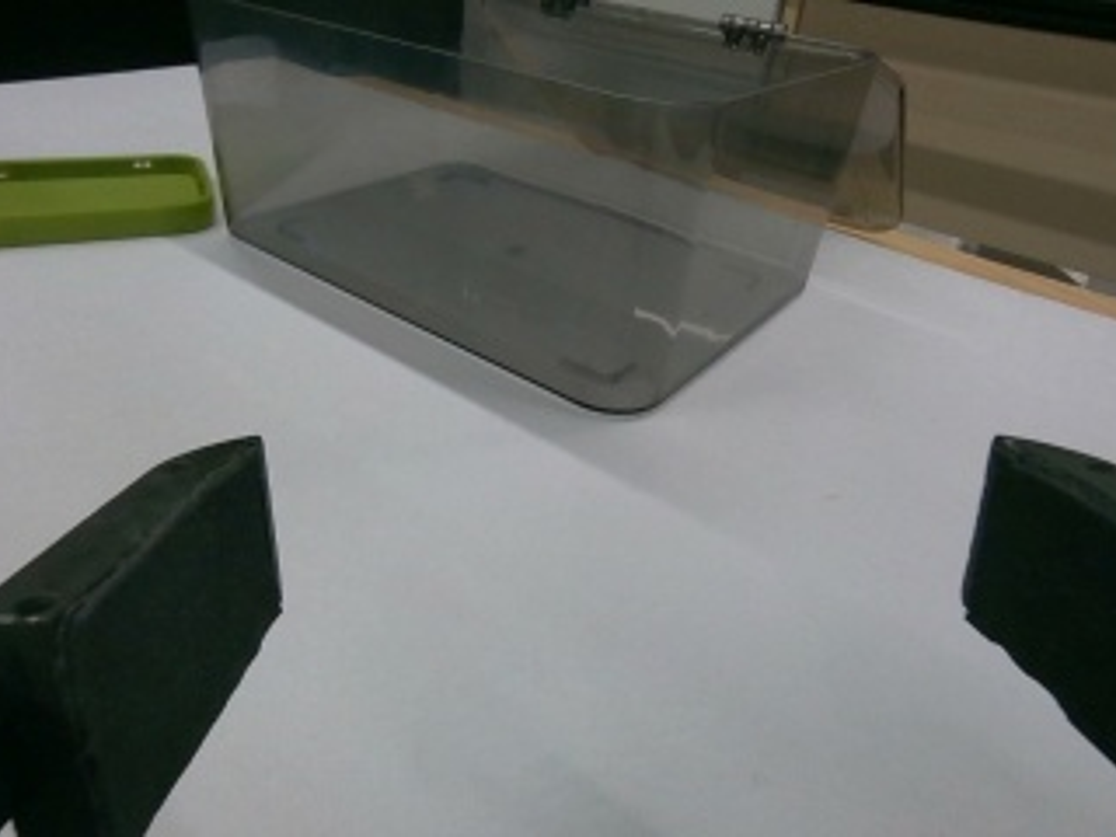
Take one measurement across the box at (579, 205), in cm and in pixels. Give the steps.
Real size ≈ 33.8 cm
Endpoints: (228, 205), (898, 205)
Size in pixels = 898 - 228 = 670 px
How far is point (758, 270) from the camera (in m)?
0.275
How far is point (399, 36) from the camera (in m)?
0.378
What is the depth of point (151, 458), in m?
0.211
